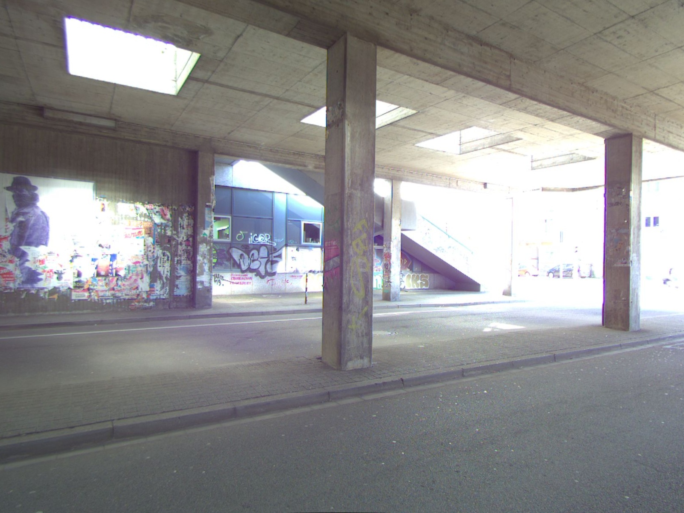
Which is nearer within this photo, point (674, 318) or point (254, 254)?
point (674, 318)

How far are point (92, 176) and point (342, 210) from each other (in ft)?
29.0

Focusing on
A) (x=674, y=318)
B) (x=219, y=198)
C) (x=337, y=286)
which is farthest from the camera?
(x=219, y=198)

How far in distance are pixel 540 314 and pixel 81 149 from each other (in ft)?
42.4

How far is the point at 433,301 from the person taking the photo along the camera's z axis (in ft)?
51.6

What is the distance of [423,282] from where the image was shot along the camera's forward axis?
21.7 metres

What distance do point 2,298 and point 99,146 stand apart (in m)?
4.26

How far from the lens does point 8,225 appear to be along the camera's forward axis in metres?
10.1

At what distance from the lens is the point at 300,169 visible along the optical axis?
574 inches

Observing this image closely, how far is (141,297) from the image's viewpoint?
11.6m

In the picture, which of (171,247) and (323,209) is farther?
(171,247)

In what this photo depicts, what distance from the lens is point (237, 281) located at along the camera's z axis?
1655 cm

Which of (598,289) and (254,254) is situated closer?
(598,289)

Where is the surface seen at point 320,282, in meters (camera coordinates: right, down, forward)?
(-0.29, 0.33, 5.51)

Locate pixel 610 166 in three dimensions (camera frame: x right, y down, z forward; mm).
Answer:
(5857, -1894, 9215)

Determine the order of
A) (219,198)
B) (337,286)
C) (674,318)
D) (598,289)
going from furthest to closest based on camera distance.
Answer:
(219,198) > (674,318) > (598,289) > (337,286)

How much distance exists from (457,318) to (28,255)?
10.8 m

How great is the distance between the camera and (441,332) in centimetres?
838

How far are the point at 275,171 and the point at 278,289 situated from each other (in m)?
4.72

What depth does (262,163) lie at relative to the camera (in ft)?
50.7

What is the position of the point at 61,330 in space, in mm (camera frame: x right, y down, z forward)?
(-5673, 1432, 8492)

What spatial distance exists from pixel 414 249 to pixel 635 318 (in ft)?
35.4

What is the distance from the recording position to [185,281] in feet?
40.2
